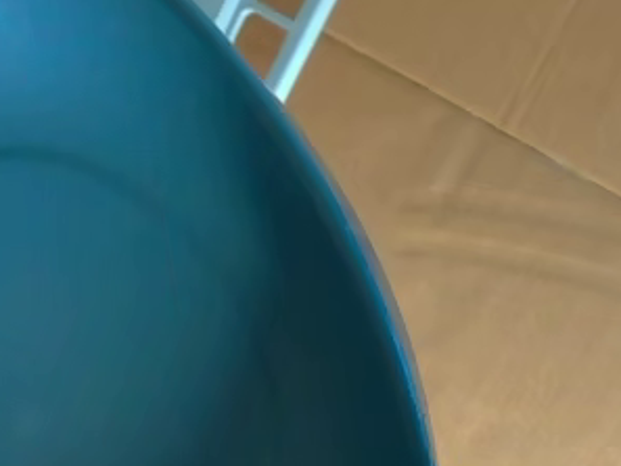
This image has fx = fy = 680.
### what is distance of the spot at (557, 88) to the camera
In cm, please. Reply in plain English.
The estimated depth of the spot at (557, 88) from the camera is 41.8 centimeters.

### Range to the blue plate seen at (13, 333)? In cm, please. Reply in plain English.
Along the camera's viewing axis, the blue plate seen at (13, 333) is 14.2 centimeters out.

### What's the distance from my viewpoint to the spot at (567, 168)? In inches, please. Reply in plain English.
The z-distance from the camera to the spot at (567, 168) is 16.3 inches.

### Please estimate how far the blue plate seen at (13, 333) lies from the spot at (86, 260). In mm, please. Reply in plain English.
distance from the blue plate seen at (13, 333) to the spot at (86, 260) is roughly 22 millimeters

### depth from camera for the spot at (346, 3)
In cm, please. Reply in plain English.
The depth of the spot at (346, 3) is 48.4 centimeters.

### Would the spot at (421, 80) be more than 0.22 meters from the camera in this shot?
yes

